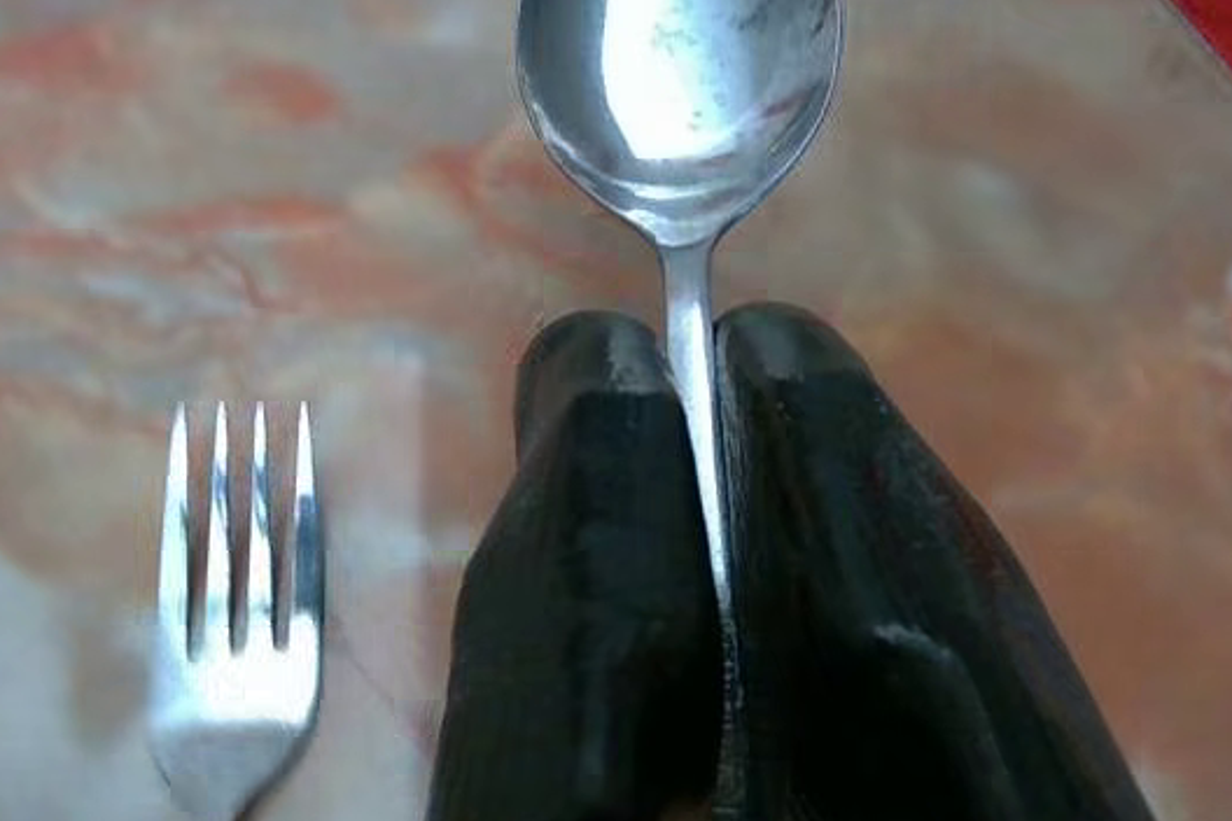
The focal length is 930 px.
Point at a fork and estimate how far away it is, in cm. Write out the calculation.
Pixel: (234, 677)
Edge pixels: (155, 657), (320, 668)
Span in pixels = sqrt((320 - 155)^2 + (668 - 657)^2) = 165 px
Real span: about 2.4 cm
Depth = focal length * real span / span in pixels = 930 * 2.4 / 165 = 13.5 cm
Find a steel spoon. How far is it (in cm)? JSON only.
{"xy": [680, 24], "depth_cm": 11.9}
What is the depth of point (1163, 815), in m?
0.137
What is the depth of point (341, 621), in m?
0.140
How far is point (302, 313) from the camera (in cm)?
17.8
